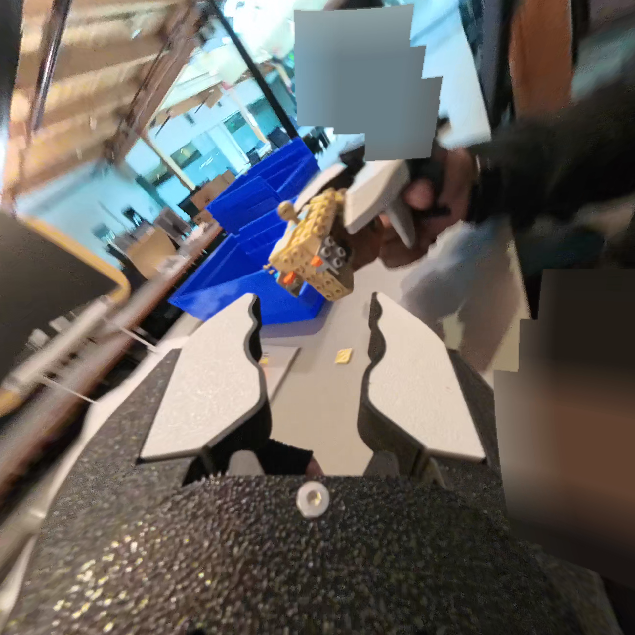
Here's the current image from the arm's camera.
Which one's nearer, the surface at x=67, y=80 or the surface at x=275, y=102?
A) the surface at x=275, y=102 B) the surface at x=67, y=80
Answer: A
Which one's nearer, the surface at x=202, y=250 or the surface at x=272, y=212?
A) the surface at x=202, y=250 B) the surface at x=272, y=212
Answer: B
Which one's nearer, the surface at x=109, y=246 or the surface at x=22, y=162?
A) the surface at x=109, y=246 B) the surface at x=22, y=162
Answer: A
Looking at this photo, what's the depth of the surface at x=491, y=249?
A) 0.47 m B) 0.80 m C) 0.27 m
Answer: C
